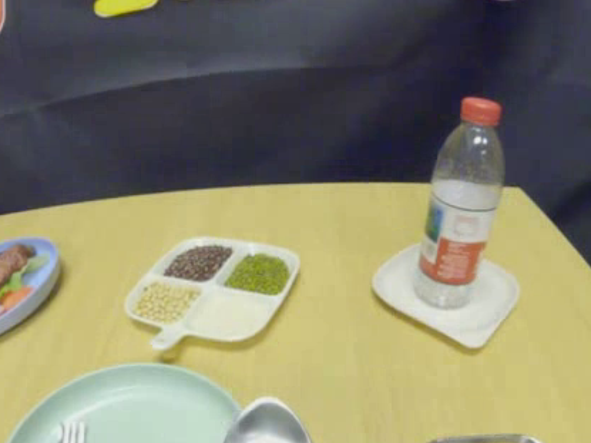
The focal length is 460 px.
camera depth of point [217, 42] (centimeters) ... 74.9
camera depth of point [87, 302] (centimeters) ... 46.9
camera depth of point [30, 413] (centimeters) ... 28.2
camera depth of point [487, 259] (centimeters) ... 51.9
